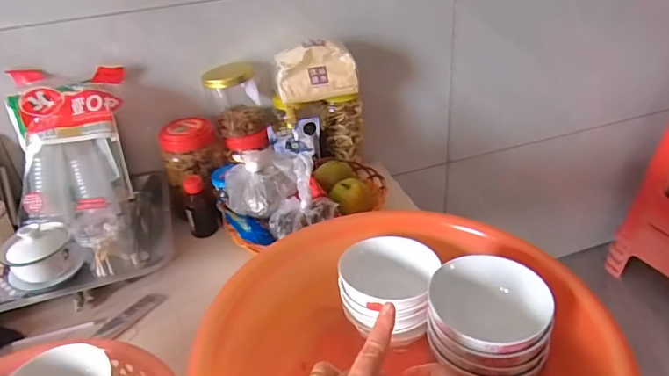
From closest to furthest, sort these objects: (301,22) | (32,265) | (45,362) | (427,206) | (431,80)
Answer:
(45,362)
(32,265)
(301,22)
(431,80)
(427,206)

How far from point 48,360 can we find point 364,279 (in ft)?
1.022

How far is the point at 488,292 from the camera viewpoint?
49.8 centimetres

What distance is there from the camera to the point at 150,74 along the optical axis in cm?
81.1

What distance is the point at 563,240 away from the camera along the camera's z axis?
1.283 metres

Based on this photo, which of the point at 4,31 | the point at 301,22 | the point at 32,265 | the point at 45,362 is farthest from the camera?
the point at 301,22

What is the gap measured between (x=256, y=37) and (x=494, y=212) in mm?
733

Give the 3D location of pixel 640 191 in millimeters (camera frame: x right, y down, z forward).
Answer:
(762, 10, 1230)

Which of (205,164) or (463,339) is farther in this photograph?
(205,164)

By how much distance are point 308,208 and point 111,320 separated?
0.301 metres

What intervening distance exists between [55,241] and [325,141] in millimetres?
455

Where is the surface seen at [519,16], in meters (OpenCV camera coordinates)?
(0.357, -0.332, 0.954)

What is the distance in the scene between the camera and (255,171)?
684mm

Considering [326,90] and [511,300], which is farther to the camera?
[326,90]

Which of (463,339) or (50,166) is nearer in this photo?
(463,339)

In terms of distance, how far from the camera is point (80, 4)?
2.382 feet

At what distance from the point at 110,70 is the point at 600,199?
1.164m

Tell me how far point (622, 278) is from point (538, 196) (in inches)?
12.65

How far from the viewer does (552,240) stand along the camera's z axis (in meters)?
1.278

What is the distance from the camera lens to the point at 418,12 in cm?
91.3

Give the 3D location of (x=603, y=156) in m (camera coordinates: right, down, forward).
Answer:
(0.671, -0.078, 1.231)

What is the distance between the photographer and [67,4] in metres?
0.723

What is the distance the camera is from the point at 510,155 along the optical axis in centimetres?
117.0
